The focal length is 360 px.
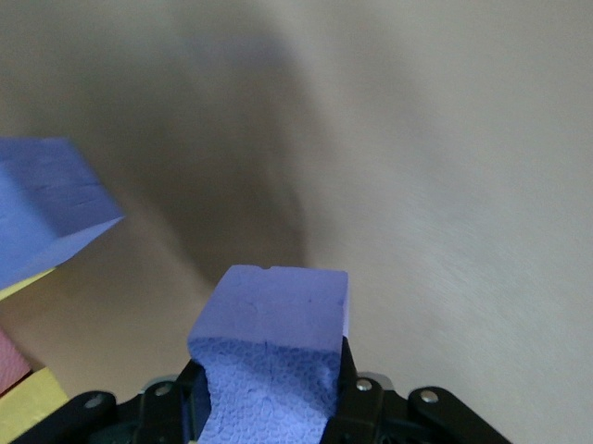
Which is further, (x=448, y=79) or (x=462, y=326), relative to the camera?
(x=462, y=326)

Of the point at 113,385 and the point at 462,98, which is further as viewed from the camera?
the point at 113,385

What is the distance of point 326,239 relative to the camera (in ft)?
0.74

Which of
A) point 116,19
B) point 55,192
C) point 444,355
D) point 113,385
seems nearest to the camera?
point 55,192

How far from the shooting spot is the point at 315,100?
21.2 centimetres

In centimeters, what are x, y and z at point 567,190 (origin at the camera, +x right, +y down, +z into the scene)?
(15.8, -2.0, 20.9)

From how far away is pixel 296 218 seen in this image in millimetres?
226

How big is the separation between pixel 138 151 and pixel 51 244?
0.08 metres

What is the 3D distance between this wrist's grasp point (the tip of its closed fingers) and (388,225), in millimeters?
106

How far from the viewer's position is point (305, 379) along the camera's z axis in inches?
4.86

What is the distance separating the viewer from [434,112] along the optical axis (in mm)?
207

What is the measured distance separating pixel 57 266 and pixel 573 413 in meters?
0.36

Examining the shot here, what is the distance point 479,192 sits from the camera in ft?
0.70

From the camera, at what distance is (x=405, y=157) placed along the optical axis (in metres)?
0.21

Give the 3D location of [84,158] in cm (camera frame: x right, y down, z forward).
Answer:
(-13.8, -4.2, 23.0)

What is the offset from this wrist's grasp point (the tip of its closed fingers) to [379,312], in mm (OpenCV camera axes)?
(64, -2, 70)

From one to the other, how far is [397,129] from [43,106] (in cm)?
22.3

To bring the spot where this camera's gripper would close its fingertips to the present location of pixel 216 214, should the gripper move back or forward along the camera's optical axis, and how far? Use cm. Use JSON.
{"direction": "forward", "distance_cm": 6.5}

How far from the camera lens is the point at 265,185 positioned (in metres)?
0.22

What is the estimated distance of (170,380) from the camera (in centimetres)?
11.8

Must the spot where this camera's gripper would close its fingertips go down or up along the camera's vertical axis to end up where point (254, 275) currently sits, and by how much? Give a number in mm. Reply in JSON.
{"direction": "up", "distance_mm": 36}

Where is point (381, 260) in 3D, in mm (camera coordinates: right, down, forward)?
(52, 23, 227)

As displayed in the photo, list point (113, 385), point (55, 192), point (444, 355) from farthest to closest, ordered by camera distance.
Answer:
point (113, 385) → point (444, 355) → point (55, 192)

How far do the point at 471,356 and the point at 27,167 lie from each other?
0.28 metres

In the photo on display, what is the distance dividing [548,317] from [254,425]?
0.20 m

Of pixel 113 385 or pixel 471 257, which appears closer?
pixel 471 257

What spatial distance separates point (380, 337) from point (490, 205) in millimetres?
108
